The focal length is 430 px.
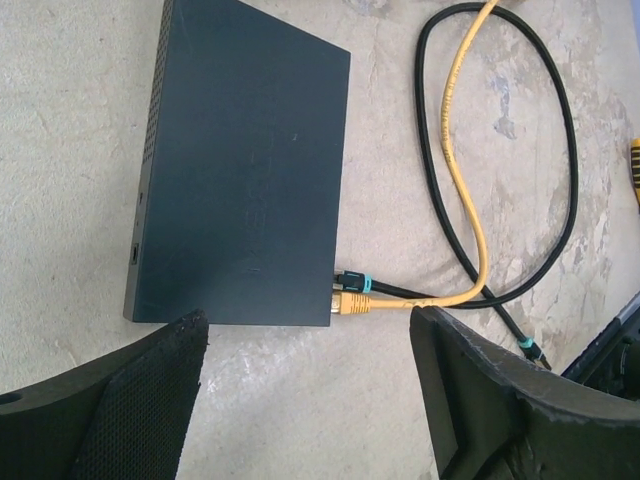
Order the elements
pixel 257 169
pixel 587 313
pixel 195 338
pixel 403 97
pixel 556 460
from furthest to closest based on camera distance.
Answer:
pixel 587 313
pixel 403 97
pixel 257 169
pixel 195 338
pixel 556 460

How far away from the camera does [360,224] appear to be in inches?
11.02

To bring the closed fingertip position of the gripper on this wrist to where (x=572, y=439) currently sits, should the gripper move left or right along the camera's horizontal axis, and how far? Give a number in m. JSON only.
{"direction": "right", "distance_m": 0.035}

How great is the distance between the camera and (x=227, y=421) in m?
0.225

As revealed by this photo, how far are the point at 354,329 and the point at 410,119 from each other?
156mm

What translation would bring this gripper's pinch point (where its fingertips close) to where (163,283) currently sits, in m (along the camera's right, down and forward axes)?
(-0.066, -0.007, 0.038)

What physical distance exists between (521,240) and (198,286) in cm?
30.2

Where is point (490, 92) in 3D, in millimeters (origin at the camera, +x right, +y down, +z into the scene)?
(148, -128, 366)

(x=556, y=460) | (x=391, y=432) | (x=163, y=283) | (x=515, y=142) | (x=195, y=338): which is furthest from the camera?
(x=515, y=142)

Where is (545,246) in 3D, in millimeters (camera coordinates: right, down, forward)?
(218, 6, 403)

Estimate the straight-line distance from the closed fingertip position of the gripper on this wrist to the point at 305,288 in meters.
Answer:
0.077

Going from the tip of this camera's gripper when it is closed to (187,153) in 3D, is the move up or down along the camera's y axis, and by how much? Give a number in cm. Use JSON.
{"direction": "up", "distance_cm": 6.4}

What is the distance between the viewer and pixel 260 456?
23.4 cm

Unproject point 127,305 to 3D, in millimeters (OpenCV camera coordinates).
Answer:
(-85, 29, 192)

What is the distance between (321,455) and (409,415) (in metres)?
0.073

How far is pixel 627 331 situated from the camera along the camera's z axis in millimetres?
465

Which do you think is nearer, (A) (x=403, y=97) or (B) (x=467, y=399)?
(B) (x=467, y=399)

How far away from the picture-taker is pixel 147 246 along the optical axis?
7.24 inches

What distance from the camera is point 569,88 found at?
44.6 cm

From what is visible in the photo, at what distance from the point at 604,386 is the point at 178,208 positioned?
0.454 metres

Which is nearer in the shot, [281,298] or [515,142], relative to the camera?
[281,298]

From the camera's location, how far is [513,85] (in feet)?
1.267

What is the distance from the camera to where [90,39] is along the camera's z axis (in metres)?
0.200

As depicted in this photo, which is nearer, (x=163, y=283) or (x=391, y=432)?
(x=163, y=283)

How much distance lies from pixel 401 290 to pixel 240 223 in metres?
0.121

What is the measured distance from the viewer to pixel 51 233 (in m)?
0.188

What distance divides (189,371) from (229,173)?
0.106m
